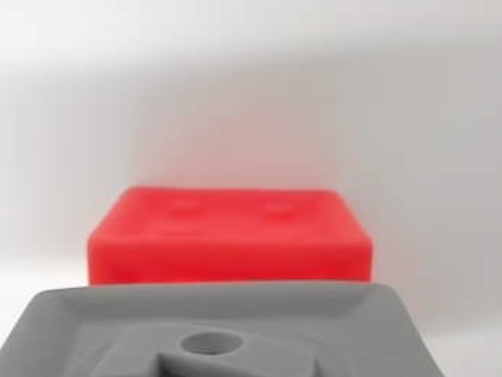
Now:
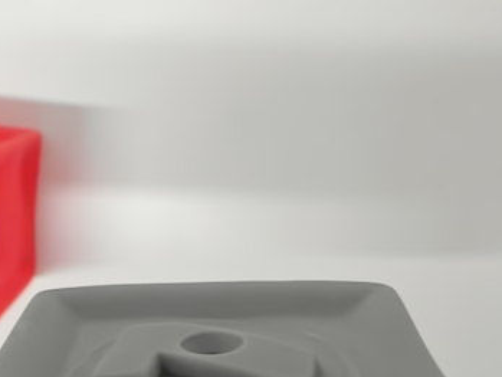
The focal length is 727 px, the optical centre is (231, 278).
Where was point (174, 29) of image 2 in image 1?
out of view
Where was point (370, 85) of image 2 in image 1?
out of view
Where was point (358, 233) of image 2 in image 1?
out of view
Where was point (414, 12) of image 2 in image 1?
out of view
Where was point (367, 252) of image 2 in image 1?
out of view
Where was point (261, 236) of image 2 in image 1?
out of view
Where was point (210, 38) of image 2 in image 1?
out of view
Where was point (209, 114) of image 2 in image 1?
out of view
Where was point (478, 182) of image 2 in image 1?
out of view
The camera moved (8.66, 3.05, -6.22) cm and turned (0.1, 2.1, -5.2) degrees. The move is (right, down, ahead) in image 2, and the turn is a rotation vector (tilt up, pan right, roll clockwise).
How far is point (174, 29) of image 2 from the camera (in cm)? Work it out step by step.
Same point in image 1: out of view, so can't triangulate
Estimated depth ~ 23.8 cm
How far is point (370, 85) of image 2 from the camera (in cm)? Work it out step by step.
Same point in image 1: out of view, so can't triangulate
Estimated depth ~ 24.2 cm
